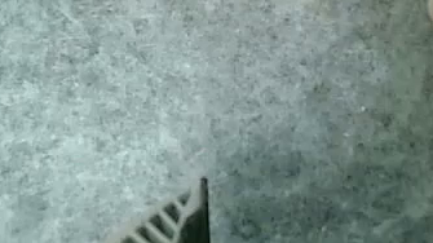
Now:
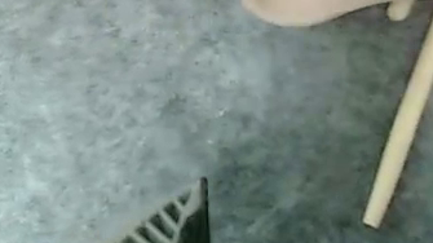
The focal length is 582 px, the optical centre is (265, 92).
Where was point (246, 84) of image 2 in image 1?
[392, 85]
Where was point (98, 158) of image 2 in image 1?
[233, 127]
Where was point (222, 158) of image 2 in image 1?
[357, 154]
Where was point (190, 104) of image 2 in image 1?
[334, 93]
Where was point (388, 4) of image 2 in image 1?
out of view
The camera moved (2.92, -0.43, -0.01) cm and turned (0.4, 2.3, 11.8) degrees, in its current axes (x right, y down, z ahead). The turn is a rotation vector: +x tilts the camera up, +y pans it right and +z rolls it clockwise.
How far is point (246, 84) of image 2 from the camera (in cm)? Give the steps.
In image 1: (392, 85)
Lens distortion: small
With the camera's turn undone = (392, 85) rotated by (-0.4, -2.3, -11.8) degrees = (364, 66)
Parallax in x = 364 - 246 = 118 px
Pixels from centre = 364 - 265 = 99 px
Depth = (focal length · move right - pixels from centre · move ahead) / parallax = (582 · 2.92 - 99 · (-0.01)) / 118 = (1699.44 - (-0.99)) / 118 = 1700.43 / 118 = 14.4 cm
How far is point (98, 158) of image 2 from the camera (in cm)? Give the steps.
In image 1: (233, 127)
Lens distortion: small
With the camera's turn undone = (233, 127) rotated by (-0.4, -2.3, -11.8) degrees = (218, 139)
Parallax in x = 218 - 98 = 120 px
Pixels from centre = 218 - 265 = -47 px
Depth = (focal length · move right - pixels from centre · move ahead) / parallax = (582 · 2.92 - (-47) · (-0.01)) / 120 = (1699.44 - 0.47) / 120 = 1698.97 / 120 = 14.2 cm
